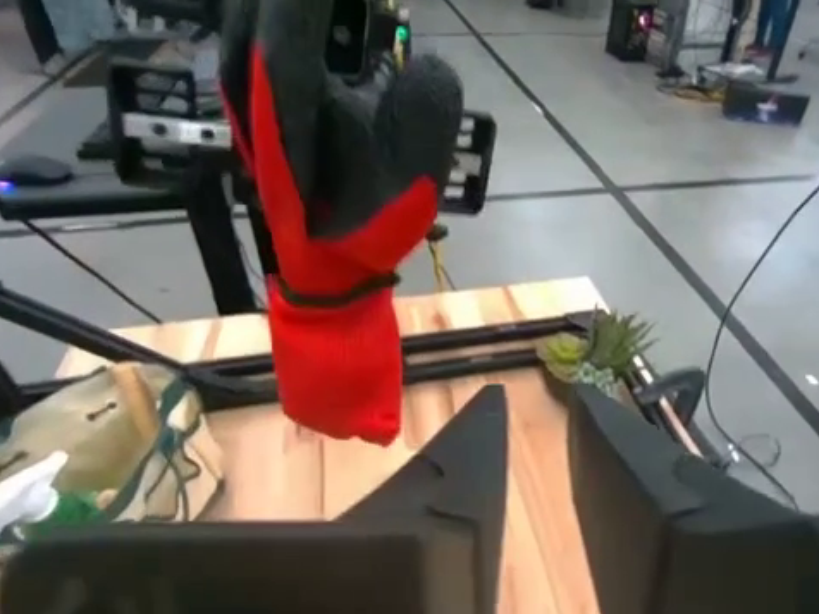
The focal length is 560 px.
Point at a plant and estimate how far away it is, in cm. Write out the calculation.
Position in the image: (589, 360)
Edge pixels: (569, 382), (617, 314)
Size in the image = √((617 − 569)² + (382 − 314)²) = 83 px
Physical size ≈ 9.7 cm
Depth = focal length × physical size / size in the image = 560 × 9.7 / 83 = 65.4 cm
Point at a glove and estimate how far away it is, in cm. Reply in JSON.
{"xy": [344, 143], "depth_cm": 16.9}
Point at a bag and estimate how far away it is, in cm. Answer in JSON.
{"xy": [123, 418], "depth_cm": 49.1}
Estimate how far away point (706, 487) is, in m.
0.07
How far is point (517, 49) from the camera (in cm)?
530.3
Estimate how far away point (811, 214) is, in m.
2.94
